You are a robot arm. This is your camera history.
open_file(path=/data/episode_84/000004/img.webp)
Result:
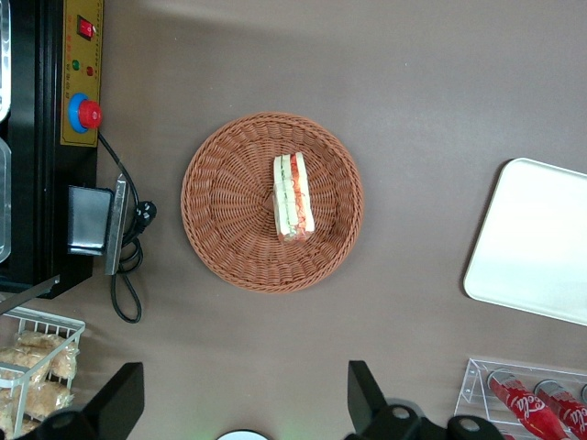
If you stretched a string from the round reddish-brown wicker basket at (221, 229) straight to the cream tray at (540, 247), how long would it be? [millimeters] Approximately 575 mm.
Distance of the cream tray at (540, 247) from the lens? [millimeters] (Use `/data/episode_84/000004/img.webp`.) Approximately 642 mm.
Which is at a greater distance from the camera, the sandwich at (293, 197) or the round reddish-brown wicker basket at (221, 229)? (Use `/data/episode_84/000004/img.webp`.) The round reddish-brown wicker basket.
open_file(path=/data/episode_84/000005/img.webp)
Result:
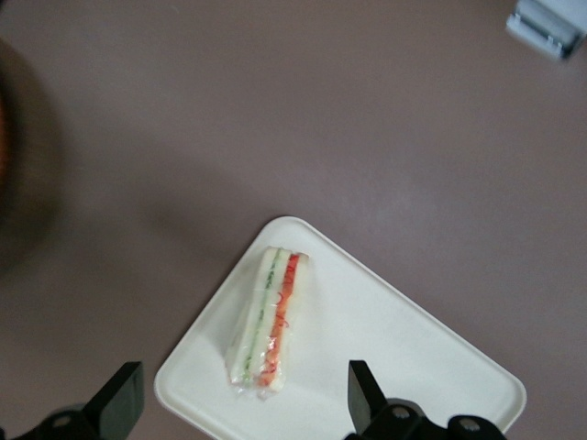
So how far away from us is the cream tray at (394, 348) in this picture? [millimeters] Approximately 410 mm.
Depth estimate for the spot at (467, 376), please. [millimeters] Approximately 417 mm.
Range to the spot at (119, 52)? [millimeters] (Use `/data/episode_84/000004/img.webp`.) Approximately 576 mm.
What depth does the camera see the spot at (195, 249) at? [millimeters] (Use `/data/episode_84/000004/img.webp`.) Approximately 584 mm.
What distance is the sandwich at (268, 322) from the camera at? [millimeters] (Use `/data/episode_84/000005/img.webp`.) Approximately 334 mm.
